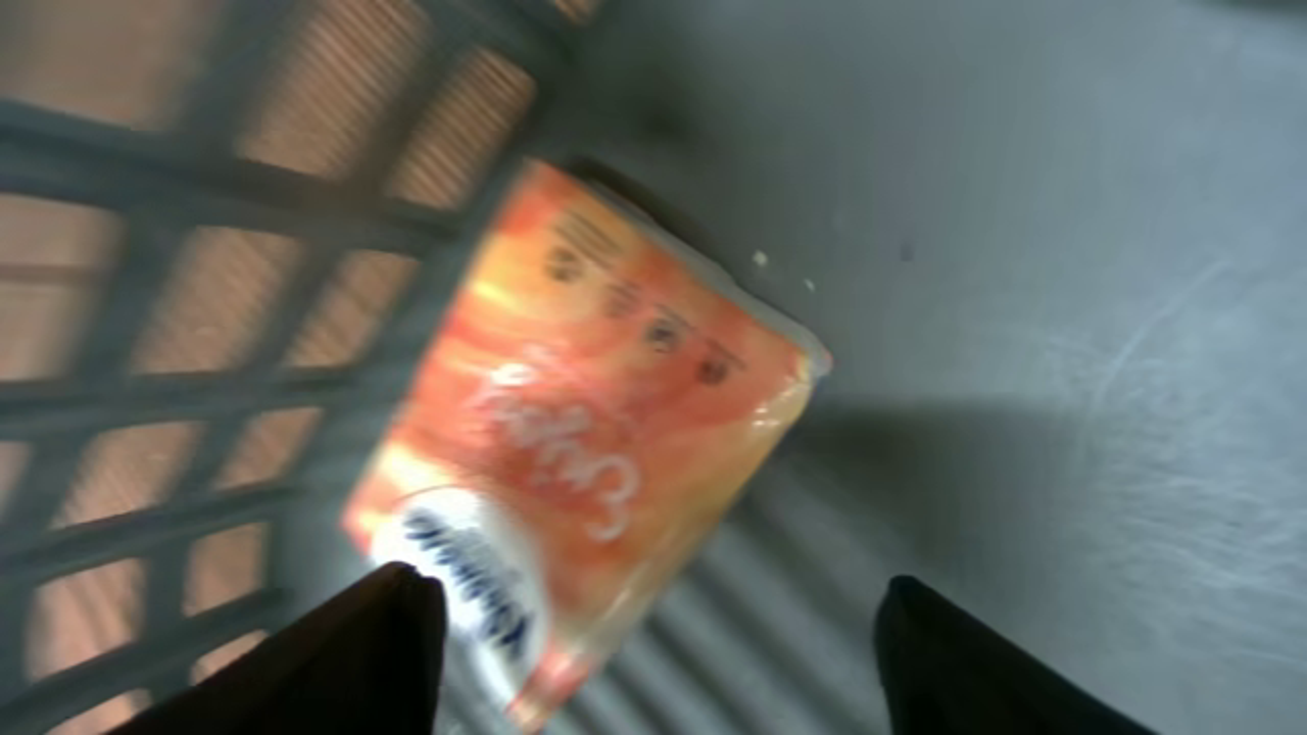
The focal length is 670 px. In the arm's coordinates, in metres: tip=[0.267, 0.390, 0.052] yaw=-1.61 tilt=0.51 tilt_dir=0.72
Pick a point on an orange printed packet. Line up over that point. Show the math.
Orange printed packet: pixel (593, 442)
Spot straight below the gripper: (654, 599)
Offset right in the picture ≈ -0.009 m
Offset up in the picture ≈ 0.023 m
Picture right, in the arm's axes = (cos(yaw), sin(yaw)) = (cos(-1.61), sin(-1.61)) = (-0.039, -0.999)
Picture up, in the arm's axes = (-sin(yaw), cos(yaw)) = (0.999, -0.039)
Move = offset right * picture right + offset up * picture up = -0.009 * (-0.039, -0.999) + 0.023 * (0.999, -0.039) = (0.023, 0.008) m
New position = tip + move = (0.267, 0.390) + (0.023, 0.008) = (0.290, 0.398) m
Length of the move = sqrt(0.023^2 + 0.008^2) = 0.024 m
Lined up before the move (within 0.02 m)? 0.024 >= 0.02, so no
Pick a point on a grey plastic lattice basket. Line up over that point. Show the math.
Grey plastic lattice basket: pixel (184, 184)
Spot straight below the gripper: (654, 599)
Offset right in the picture ≈ -0.046 m
Offset up in the picture ≈ 0.055 m
Picture right, in the arm's axes = (cos(yaw), sin(yaw)) = (cos(-1.61), sin(-1.61)) = (-0.039, -0.999)
Picture up, in the arm's axes = (-sin(yaw), cos(yaw)) = (0.999, -0.039)
Move = offset right * picture right + offset up * picture up = -0.046 * (-0.039, -0.999) + 0.055 * (0.999, -0.039) = (0.057, 0.044) m
New position = tip + move = (0.267, 0.390) + (0.057, 0.044) = (0.324, 0.434) m
Length of the move = sqrt(0.057^2 + 0.044^2) = 0.072 m
Lined up before the move (within 0.02 m)? 0.072 >= 0.02, so no
